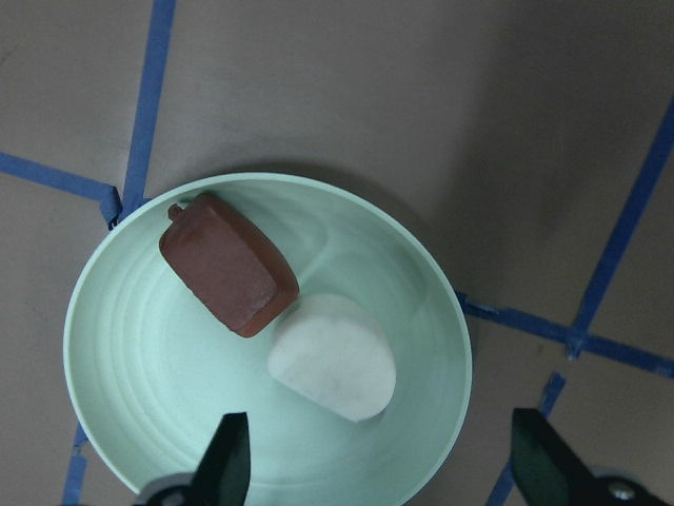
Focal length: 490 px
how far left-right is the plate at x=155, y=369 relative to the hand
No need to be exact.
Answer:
Left by 11 cm.
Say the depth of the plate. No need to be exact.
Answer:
Approx. 25 cm.
